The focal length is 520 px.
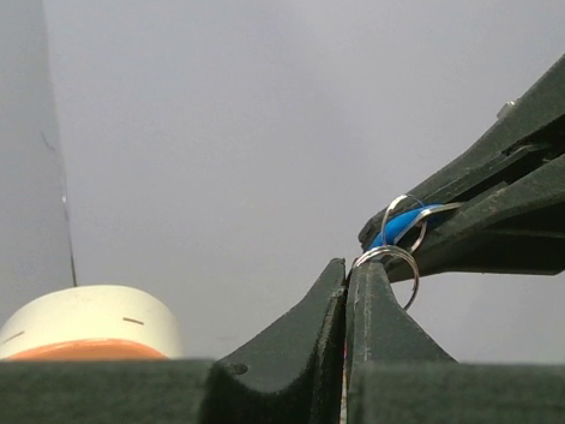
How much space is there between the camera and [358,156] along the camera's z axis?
2.523ft

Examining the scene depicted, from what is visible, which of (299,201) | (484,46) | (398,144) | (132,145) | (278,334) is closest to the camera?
(278,334)

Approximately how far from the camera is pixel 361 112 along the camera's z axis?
29.58 inches

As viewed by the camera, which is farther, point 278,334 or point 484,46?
point 484,46

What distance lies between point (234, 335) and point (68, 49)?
52.0 cm

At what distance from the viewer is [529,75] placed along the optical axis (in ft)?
2.194

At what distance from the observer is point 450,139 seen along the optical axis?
0.723 m

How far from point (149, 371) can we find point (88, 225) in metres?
0.948

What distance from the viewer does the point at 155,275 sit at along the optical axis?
920mm

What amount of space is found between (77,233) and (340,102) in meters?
0.500

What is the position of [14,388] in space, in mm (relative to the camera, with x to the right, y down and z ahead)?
(-16, 11, 36)

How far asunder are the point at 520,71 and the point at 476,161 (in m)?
0.614

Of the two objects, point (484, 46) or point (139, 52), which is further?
point (139, 52)

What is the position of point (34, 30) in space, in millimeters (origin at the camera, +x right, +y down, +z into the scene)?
(-362, -270, 841)

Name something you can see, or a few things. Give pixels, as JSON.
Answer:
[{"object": "small silver split ring", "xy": [400, 262]}]

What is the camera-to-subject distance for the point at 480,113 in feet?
2.302

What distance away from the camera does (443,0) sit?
681 mm

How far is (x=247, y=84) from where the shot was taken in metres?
0.791
